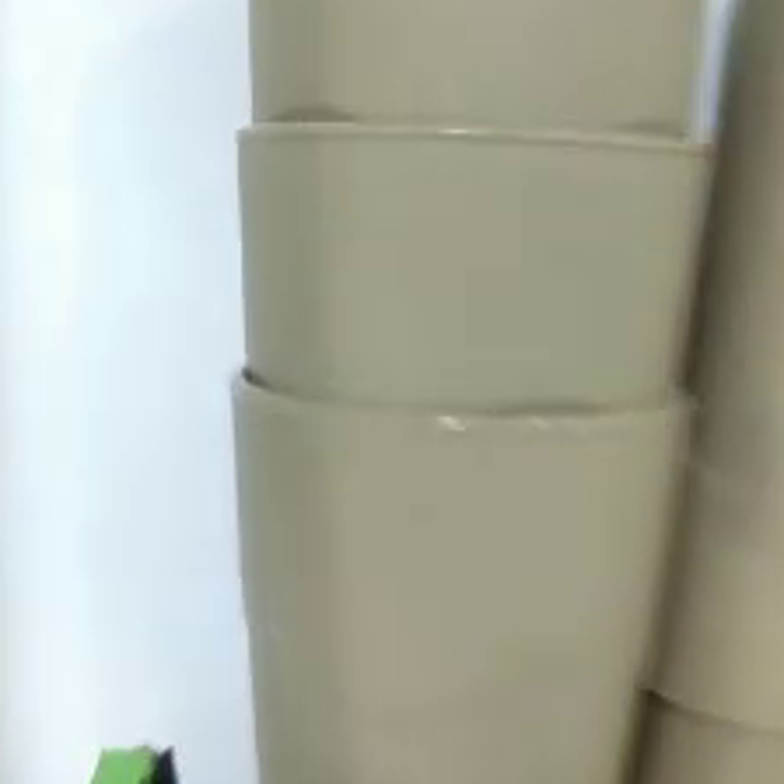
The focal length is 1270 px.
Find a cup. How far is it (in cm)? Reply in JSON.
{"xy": [428, 267], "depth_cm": 18.9}
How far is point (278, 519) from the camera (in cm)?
20.7
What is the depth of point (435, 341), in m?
0.191
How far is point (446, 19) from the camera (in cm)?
18.1
